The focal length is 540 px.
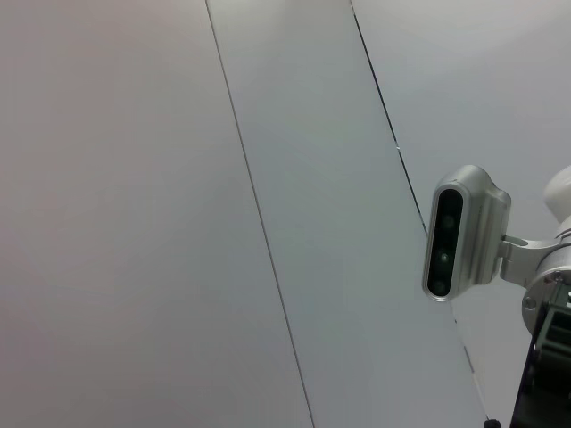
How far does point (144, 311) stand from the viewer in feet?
1.669

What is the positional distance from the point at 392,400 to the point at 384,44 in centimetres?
50.7

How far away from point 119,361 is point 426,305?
17.70 inches

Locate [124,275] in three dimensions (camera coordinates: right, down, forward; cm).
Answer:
(-14.4, 5.6, 50.8)

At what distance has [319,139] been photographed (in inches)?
29.39

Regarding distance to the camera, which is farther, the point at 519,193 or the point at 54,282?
the point at 519,193

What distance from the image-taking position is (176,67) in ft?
2.086

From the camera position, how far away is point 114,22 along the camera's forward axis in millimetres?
600

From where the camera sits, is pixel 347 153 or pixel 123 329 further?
pixel 347 153

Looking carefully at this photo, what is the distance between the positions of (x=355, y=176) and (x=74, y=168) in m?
0.389

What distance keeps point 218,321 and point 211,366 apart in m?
0.046

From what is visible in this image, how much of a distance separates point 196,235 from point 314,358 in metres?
0.206

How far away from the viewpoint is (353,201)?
748 mm

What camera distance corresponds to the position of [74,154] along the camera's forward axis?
20.35 inches

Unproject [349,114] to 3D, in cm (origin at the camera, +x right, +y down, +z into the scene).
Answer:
(10.1, -14.8, 78.8)

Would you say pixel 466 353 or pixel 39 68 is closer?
pixel 39 68

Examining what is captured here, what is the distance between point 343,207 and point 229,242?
20.1 centimetres

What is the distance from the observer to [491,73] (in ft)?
2.384

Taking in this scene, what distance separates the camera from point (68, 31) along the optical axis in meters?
0.559

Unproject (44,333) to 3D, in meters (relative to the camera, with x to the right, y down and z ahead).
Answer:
(-0.192, 0.096, 0.447)

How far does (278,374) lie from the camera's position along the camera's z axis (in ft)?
1.914
